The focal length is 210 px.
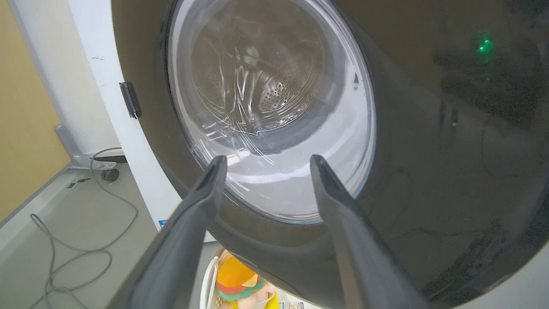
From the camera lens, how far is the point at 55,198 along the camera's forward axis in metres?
0.832

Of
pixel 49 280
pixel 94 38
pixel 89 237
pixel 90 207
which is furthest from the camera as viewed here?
pixel 90 207

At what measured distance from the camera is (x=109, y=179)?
895 mm

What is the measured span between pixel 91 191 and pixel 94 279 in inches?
17.96

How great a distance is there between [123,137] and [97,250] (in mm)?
466

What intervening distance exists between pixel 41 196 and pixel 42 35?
23.97 inches

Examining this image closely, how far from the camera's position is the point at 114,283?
0.541 meters

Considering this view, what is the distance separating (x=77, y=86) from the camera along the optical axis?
809mm

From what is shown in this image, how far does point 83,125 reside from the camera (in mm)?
892

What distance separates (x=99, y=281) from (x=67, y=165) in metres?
0.605

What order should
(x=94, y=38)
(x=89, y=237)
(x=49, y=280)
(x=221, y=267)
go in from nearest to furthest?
(x=94, y=38) < (x=221, y=267) < (x=49, y=280) < (x=89, y=237)

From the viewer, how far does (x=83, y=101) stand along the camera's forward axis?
2.762 ft

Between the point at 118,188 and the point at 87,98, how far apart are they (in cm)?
39.8

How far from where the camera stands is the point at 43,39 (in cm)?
70.5

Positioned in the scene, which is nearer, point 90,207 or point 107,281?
point 107,281

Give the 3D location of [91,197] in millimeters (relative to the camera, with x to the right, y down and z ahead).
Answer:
(-734, 197, 826)

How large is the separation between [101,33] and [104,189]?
2.575ft

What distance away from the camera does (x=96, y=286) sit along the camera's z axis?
53.4 centimetres

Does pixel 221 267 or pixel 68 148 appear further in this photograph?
pixel 68 148

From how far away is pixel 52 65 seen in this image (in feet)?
2.471

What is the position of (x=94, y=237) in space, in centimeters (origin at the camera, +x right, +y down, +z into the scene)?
(-58.5, 29.1, 66.7)

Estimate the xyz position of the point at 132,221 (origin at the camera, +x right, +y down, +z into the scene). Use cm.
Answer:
(-48.6, 25.3, 72.0)

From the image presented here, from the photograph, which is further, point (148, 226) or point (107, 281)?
point (148, 226)
